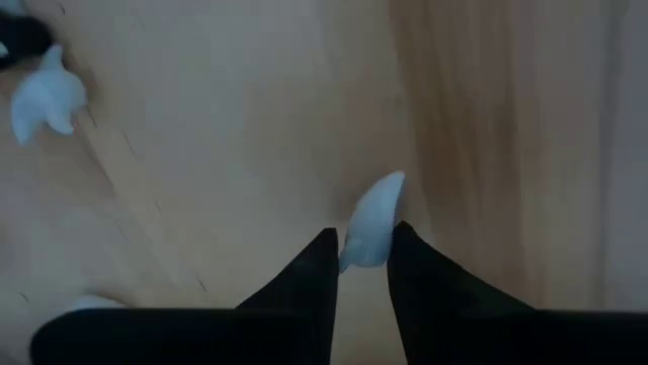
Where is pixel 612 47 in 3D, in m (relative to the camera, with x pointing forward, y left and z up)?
(0.083, -0.073, 0.035)

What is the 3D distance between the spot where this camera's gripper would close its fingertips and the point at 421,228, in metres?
0.02

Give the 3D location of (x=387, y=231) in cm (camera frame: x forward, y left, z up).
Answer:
(10.6, -2.0, -1.5)

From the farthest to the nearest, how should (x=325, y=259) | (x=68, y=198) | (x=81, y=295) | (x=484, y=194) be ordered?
(x=81, y=295) > (x=68, y=198) > (x=484, y=194) > (x=325, y=259)

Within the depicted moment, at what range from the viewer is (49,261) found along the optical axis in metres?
0.15

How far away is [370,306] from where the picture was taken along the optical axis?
13.3 cm

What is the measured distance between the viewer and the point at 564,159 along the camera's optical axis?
9.7 cm

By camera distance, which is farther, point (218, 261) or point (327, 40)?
point (218, 261)

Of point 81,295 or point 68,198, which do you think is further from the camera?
point 81,295

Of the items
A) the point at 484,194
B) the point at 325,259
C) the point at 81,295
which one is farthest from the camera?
the point at 81,295

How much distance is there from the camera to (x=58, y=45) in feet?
0.34

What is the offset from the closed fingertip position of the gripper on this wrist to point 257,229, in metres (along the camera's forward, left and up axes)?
(0.014, 0.036, 0.001)

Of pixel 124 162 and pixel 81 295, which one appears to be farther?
pixel 81 295

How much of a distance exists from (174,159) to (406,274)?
8.6cm

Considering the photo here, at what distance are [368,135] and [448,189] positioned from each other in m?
0.03

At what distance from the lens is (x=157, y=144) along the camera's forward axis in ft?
0.37

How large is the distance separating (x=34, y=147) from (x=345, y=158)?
11.6 centimetres

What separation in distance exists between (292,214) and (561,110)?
0.09m

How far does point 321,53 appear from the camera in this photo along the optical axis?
93 mm

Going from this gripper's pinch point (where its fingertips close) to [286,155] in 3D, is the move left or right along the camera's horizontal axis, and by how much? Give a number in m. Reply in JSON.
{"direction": "left", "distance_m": 0.024}

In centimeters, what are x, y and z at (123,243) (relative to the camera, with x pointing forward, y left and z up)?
(13.7, 8.5, -2.5)

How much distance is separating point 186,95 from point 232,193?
0.04m

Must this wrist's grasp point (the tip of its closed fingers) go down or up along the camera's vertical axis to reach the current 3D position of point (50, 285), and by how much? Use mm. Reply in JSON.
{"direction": "down", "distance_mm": 30}

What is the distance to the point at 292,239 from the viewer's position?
0.405 ft

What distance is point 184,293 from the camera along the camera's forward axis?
0.473 ft

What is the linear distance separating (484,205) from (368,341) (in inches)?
3.05

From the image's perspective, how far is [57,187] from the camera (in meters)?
0.13
